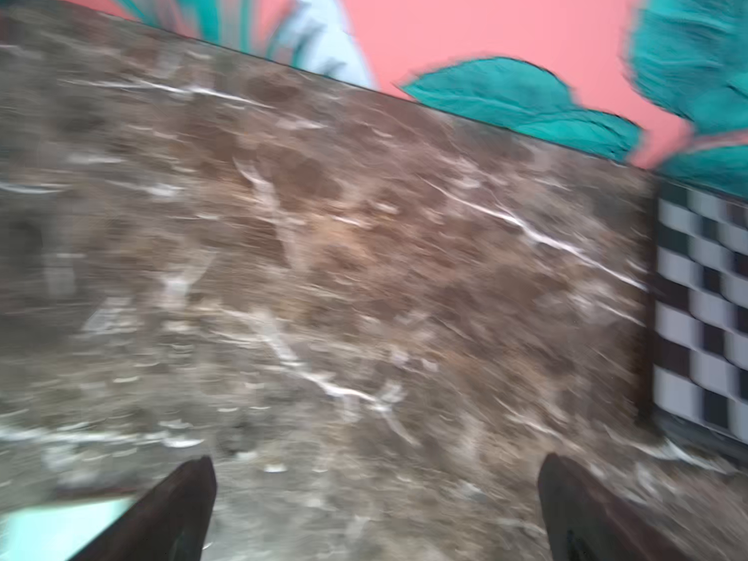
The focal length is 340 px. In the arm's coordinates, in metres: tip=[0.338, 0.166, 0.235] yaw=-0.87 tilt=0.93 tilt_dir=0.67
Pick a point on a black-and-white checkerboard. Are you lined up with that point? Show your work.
Black-and-white checkerboard: at (730, 317)
Where the gripper would land if lowered straight down: (360, 469)
Offset right in the image ≈ 0.359 m
Offset up in the image ≈ 0.128 m
Image right, in the arm's axes = (cos(yaw), sin(yaw)) = (cos(-0.87), sin(-0.87)) = (0.645, -0.764)
Image up, in the arm's axes = (-sin(yaw), cos(yaw)) = (0.764, 0.645)
Move = offset right * image right + offset up * image up = 0.359 * (0.645, -0.764) + 0.128 * (0.764, 0.645) = (0.329, -0.192) m
New position = tip + move = (0.338, 0.166) + (0.329, -0.192) = (0.667, -0.026) m
Distance to move = sqrt(0.329^2 + (-0.192)^2) = 0.381 m
Lined up (within 0.02 m)? 0.381 >= 0.02, so no
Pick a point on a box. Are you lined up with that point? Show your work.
Box: at (58, 530)
Where the gripper would land if lowered straight down: (360, 469)
Offset right in the image ≈ -0.238 m
Offset up in the image ≈ -0.043 m
Image right, in the arm's axes = (cos(yaw), sin(yaw)) = (cos(-0.87), sin(-0.87)) = (0.645, -0.764)
Image up, in the arm's axes = (-sin(yaw), cos(yaw)) = (0.764, 0.645)
Move = offset right * image right + offset up * image up = -0.238 * (0.645, -0.764) + (-0.043) * (0.764, 0.645) = (-0.186, 0.154) m
New position = tip + move = (0.338, 0.166) + (-0.186, 0.154) = (0.152, 0.320) m
Distance to move = sqrt((-0.186)^2 + 0.154^2) = 0.241 m
Lined up (within 0.02 m)? 0.241 >= 0.02, so no
